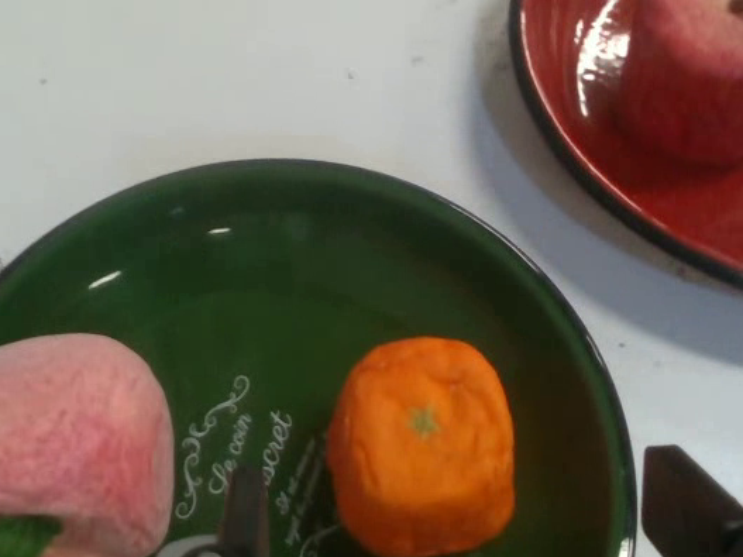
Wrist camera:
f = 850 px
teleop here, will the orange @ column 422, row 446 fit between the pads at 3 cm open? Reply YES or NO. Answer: NO
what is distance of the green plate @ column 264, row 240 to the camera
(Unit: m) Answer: 0.313 m
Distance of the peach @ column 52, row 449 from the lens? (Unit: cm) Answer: 23.2 cm
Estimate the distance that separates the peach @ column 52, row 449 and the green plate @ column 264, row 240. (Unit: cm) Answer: 11.8 cm
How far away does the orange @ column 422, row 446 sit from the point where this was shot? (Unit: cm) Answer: 24.0 cm
